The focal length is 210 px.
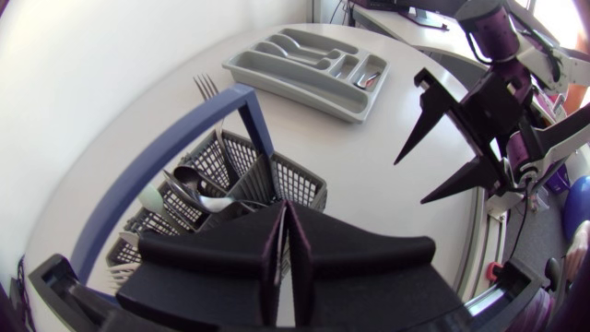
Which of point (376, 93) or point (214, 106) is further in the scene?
point (376, 93)

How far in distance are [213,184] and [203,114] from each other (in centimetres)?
10.9

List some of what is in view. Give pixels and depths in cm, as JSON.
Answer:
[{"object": "organizer", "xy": [295, 88], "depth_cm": 40.0}, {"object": "blue handle", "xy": [175, 147], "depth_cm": 10.7}]

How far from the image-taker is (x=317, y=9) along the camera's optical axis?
0.736 meters

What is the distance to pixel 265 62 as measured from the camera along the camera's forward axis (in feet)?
1.629

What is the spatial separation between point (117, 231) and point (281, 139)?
0.369 m

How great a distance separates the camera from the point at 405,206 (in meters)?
0.288

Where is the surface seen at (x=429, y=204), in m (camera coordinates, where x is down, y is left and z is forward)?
(0.090, -0.239, 0.283)

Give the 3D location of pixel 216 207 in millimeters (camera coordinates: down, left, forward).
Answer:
(47, 58, 161)

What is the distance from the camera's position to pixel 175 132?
111mm

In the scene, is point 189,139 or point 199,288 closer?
point 199,288

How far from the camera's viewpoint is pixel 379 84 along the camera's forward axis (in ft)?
1.408

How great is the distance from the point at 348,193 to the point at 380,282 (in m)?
0.287

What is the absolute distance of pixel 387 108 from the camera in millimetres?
425

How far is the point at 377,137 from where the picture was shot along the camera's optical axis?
374 mm

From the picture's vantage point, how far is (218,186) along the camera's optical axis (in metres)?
0.208

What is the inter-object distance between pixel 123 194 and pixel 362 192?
309 mm

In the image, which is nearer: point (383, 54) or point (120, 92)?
point (120, 92)
